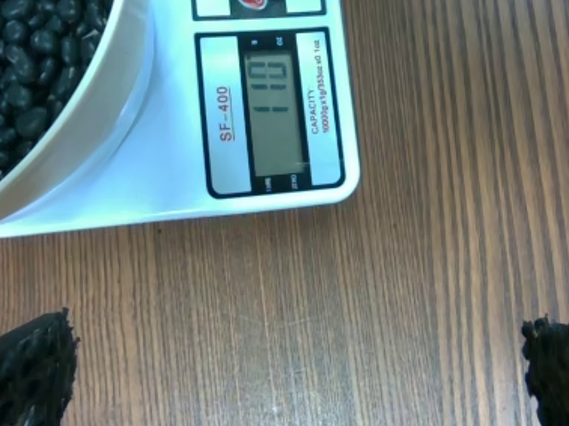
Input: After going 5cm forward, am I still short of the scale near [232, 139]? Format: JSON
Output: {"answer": true}
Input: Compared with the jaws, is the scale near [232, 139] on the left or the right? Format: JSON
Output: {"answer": "left"}
